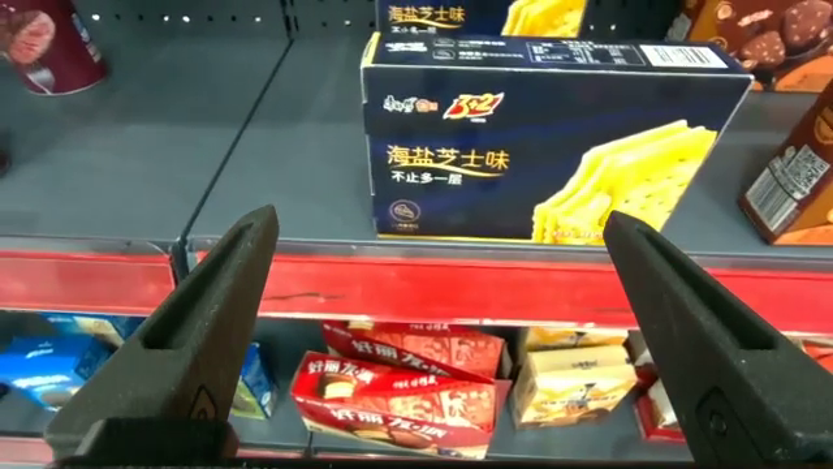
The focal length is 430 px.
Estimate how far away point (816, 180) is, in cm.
20.5
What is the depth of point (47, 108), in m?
0.34
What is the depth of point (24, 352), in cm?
48.3
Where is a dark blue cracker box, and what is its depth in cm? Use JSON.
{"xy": [47, 364], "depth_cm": 47.7}
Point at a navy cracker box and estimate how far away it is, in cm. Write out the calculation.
Pixel: (536, 134)
Edges: (367, 134), (711, 146)
Apparent size = √((711 − 367)² + (146 − 134)²) = 344 px
Real size ≈ 15.2 cm
Distance = focal length × real size / apparent size = 430 × 15.2 / 344 = 19.0 cm
